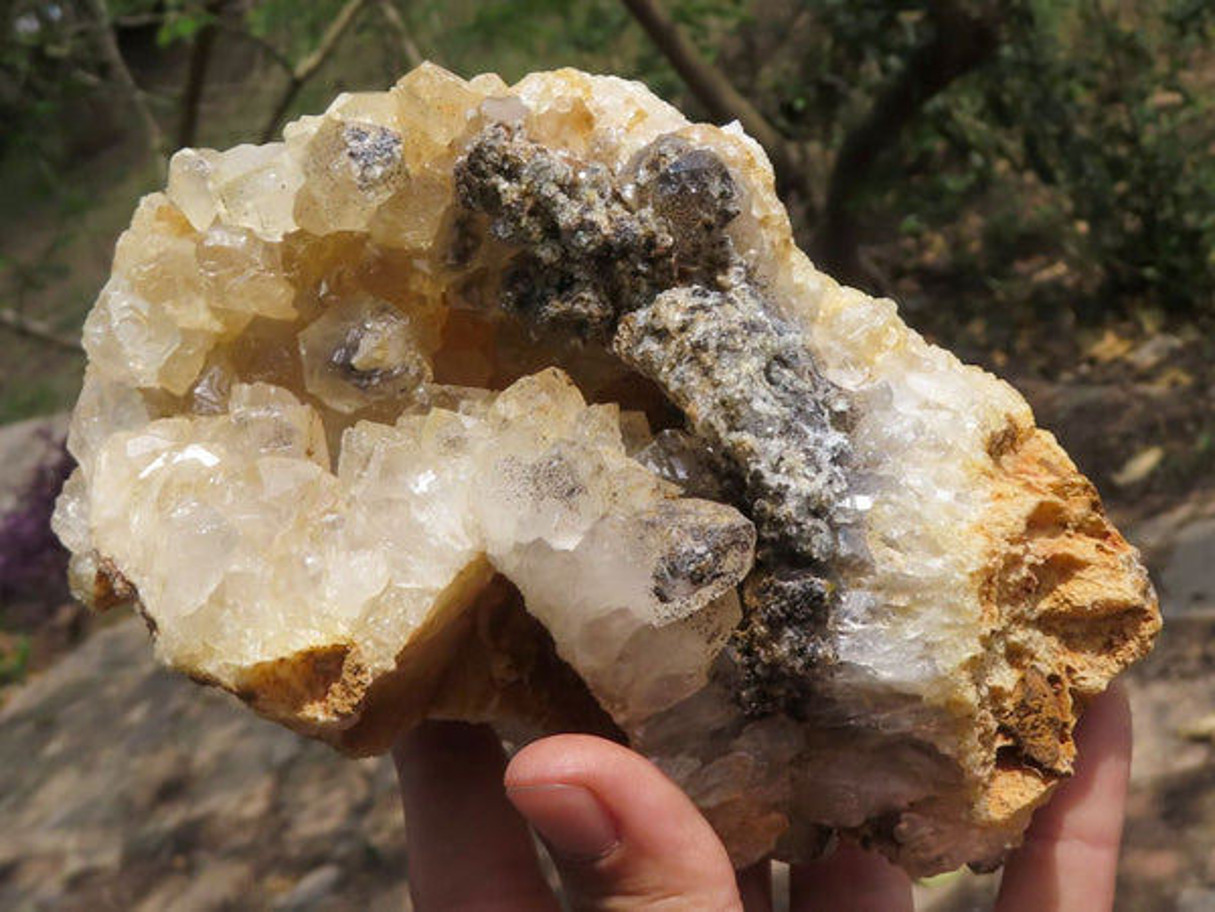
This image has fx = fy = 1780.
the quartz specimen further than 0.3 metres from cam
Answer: no
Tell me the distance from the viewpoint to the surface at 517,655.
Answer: approximately 0.220 metres
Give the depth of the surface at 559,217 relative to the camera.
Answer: approximately 0.204 metres
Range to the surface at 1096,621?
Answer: approximately 0.215 metres
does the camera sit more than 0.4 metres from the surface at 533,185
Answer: no
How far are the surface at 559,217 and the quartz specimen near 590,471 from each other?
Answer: approximately 0.030 metres
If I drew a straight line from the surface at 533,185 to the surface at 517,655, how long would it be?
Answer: approximately 0.058 metres
